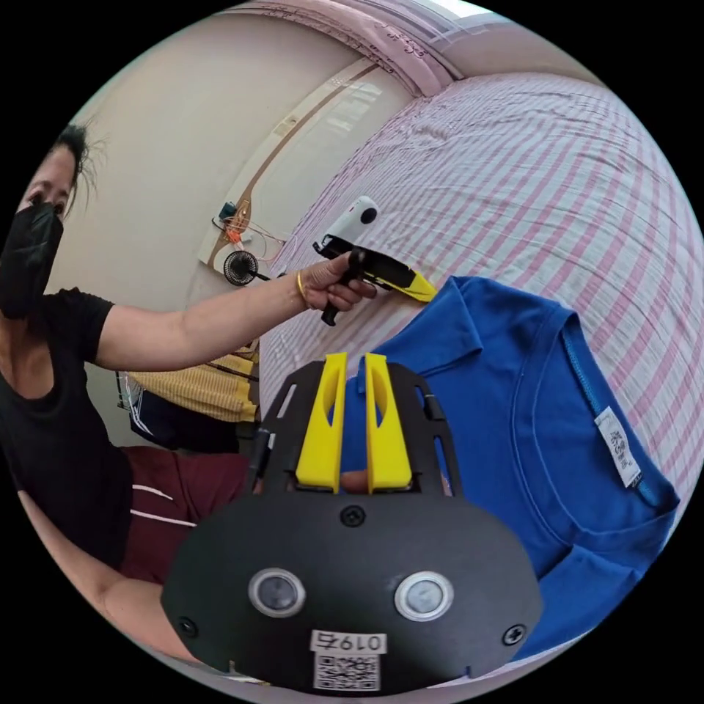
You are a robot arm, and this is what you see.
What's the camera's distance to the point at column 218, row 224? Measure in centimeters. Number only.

113.7

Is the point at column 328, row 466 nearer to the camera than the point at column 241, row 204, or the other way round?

point at column 328, row 466

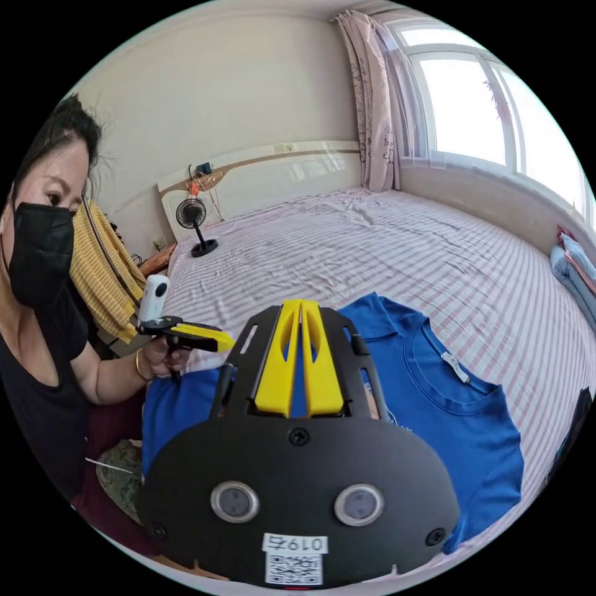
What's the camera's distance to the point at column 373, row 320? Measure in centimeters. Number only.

38.1

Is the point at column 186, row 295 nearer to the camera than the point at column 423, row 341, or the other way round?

point at column 423, row 341

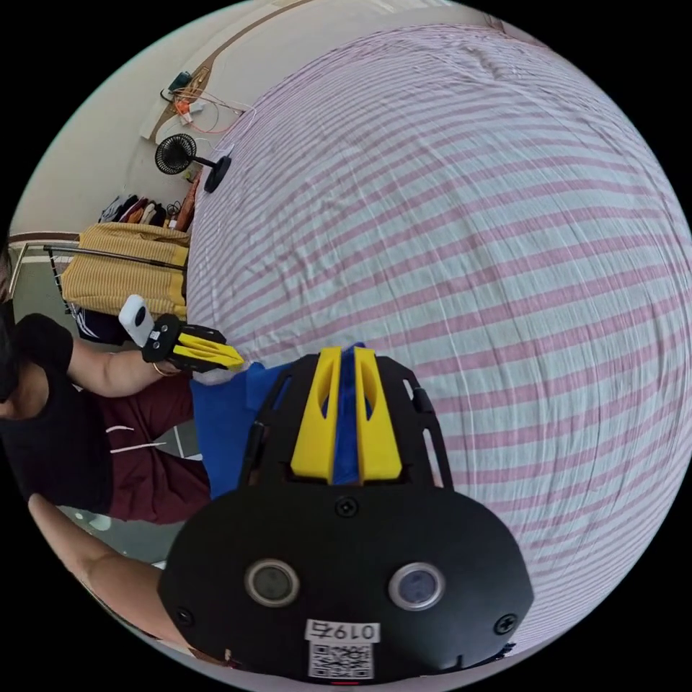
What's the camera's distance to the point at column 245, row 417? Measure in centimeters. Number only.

36.4

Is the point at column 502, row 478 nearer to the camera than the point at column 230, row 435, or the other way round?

point at column 502, row 478

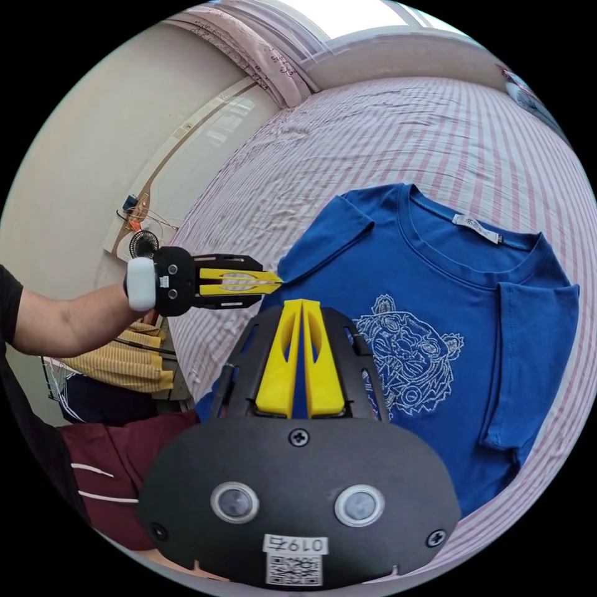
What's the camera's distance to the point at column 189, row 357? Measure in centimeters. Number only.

51.9

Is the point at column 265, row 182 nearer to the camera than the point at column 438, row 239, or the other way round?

point at column 438, row 239

